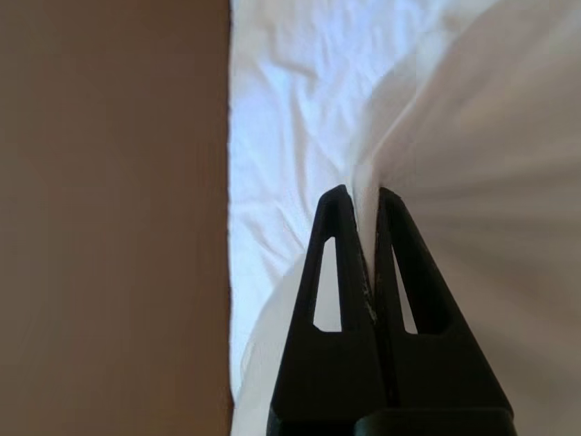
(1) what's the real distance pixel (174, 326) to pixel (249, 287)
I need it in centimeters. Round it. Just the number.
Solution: 92
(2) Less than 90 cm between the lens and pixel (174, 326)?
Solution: no
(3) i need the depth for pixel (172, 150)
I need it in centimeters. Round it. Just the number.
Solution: 158
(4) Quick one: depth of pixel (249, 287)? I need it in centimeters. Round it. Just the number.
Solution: 68
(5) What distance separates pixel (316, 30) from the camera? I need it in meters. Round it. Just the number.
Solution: 0.62
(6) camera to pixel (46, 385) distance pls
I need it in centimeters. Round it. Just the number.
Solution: 125
